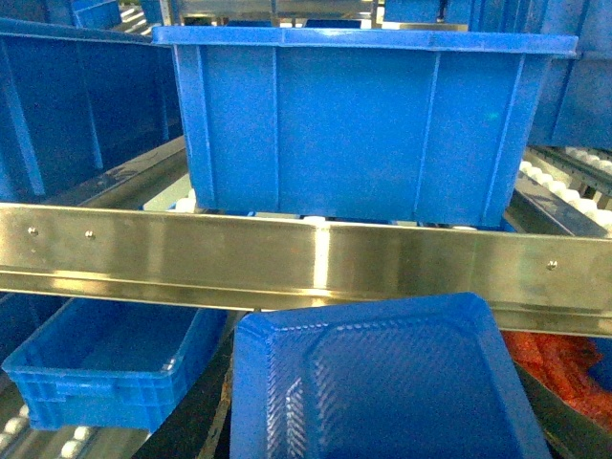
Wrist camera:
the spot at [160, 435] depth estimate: 6 cm.
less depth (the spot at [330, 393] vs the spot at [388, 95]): The spot at [330, 393].
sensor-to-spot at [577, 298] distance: 33 cm.
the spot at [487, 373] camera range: 6 cm.
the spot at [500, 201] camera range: 36 cm.
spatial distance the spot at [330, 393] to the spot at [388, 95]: 31 cm.
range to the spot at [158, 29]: 32 cm.
